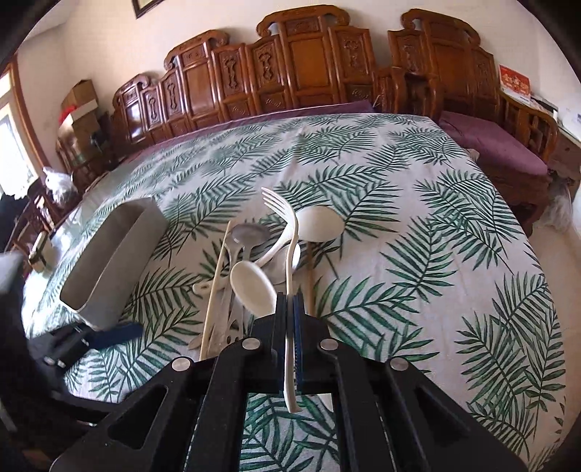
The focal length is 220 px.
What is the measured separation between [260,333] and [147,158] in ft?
2.87

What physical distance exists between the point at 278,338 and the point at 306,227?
0.14 m

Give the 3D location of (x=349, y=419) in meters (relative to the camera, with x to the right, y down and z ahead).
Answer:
(0.016, 0.047, 0.045)

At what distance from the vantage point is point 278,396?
0.455ft

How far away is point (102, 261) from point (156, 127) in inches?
59.97

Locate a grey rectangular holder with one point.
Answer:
(112, 254)

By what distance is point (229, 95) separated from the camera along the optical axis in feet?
3.57

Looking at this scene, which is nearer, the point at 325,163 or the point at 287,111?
the point at 325,163

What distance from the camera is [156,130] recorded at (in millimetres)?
1307

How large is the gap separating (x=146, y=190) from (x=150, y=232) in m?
0.26

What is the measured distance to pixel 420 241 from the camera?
20.7 cm

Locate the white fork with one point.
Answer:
[288, 254]

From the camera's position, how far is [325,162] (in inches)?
13.63

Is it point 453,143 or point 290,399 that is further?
point 453,143

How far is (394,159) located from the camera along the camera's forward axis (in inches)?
12.72

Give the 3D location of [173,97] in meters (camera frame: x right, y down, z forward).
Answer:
(-0.802, -1.018, 1.138)

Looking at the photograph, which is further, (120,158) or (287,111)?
(120,158)

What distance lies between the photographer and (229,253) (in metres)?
0.23

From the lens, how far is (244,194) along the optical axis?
1.061 ft
